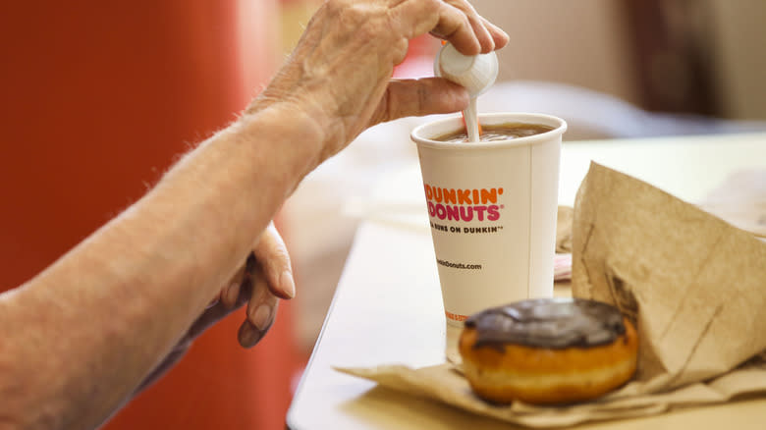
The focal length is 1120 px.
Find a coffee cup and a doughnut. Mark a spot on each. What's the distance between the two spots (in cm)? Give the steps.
Coffee cup: at (491, 211), depth: about 65.3 cm
Doughnut: at (548, 351), depth: about 53.7 cm
Difference across the image: about 7.0 cm
Depth difference = 65.3 - 53.7 = 11.6 cm
Straight-line distance = sqrt(difference across the image^2 + depth difference^2) = sqrt(7.0^2 + 11.6^2) = 13.5 cm
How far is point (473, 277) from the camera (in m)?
0.670
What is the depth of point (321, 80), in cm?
63.9
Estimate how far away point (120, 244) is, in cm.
56.7
